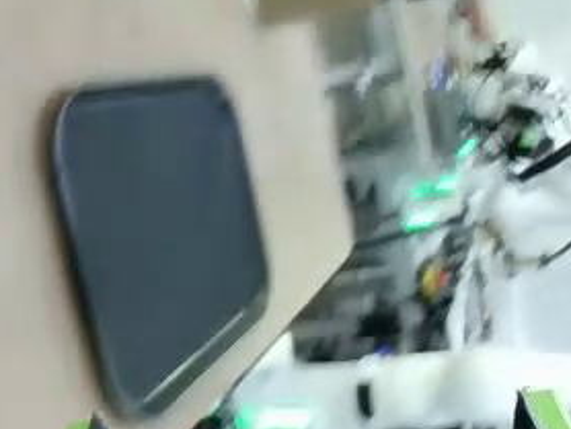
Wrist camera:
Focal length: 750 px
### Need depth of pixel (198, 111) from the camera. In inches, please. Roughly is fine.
29 in

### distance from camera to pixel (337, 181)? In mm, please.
1181 mm

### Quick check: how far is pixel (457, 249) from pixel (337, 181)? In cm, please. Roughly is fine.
176 cm

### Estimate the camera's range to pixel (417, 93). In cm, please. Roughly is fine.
224 cm

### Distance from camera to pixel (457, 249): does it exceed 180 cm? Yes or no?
yes

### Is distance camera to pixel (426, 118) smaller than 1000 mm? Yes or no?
no

